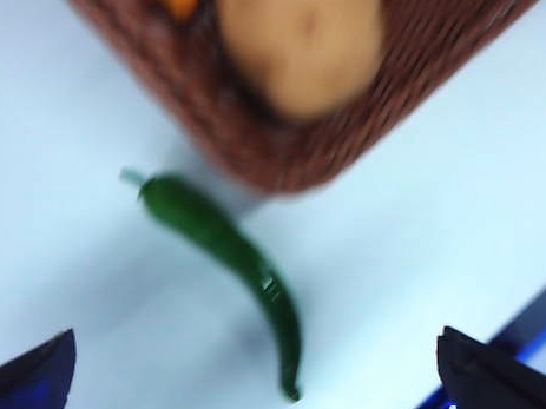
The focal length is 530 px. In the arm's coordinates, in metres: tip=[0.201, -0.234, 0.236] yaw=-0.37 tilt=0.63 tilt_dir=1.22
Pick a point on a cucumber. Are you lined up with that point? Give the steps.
Cucumber: at (227, 262)
Going straight down, the gripper lands at: (265, 371)
Error right in the image: about -0.022 m
Error up in the image: about 0.061 m
Image right, in the arm's axes = (cos(yaw), sin(yaw)) = (cos(-0.37), sin(-0.37)) = (0.932, -0.362)
Image up, in the arm's axes = (-sin(yaw), cos(yaw)) = (0.362, 0.932)
Move = error right * image right + error up * image up = -0.022 * (0.932, -0.362) + 0.061 * (0.362, 0.932) = (0.002, 0.065) m
Goal = tip + move = (0.201, -0.234) + (0.002, 0.065) = (0.203, -0.169) m
Length of the move = sqrt(0.002^2 + 0.065^2) = 0.065 m
Lined up (within 0.02 m)? 0.065 >= 0.02, so no
